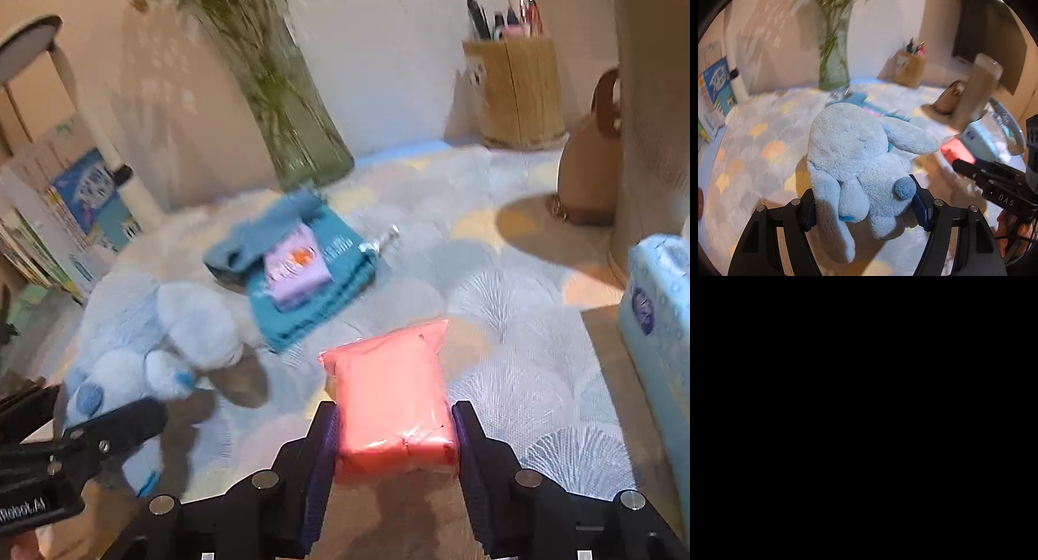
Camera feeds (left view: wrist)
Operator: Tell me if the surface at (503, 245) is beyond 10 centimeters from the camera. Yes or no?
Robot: yes
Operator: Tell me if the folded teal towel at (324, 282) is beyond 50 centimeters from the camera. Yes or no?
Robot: no
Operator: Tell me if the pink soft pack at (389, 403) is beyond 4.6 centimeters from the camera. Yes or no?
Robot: yes
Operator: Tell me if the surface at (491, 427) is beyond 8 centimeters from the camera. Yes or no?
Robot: yes
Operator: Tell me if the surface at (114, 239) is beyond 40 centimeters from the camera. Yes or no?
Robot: yes
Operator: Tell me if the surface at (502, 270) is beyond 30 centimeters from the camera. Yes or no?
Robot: no
